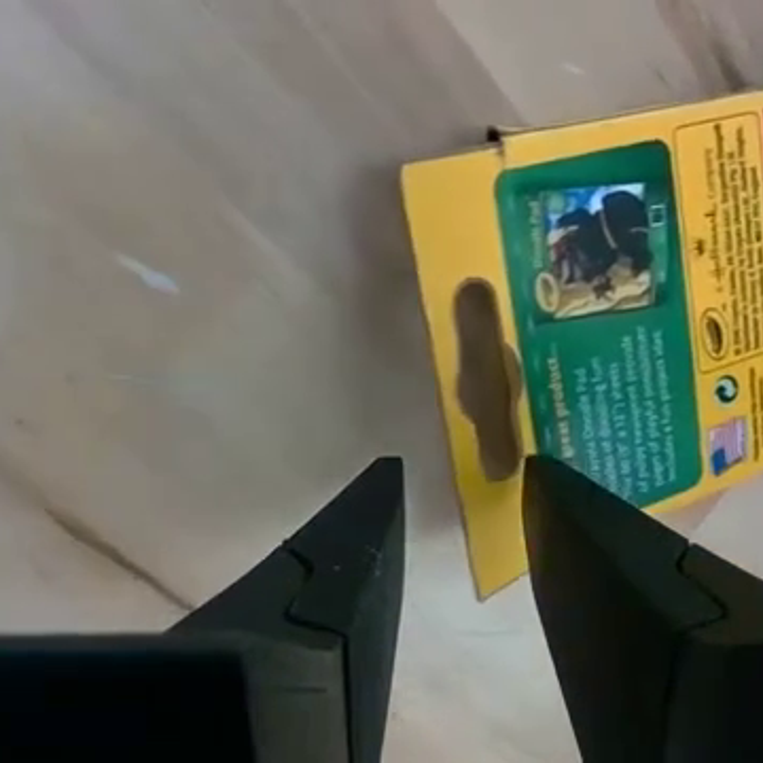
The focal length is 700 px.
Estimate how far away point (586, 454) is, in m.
0.118
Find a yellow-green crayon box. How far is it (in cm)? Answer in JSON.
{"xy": [694, 297], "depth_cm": 12.0}
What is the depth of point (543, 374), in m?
0.112
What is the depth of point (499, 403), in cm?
11.1
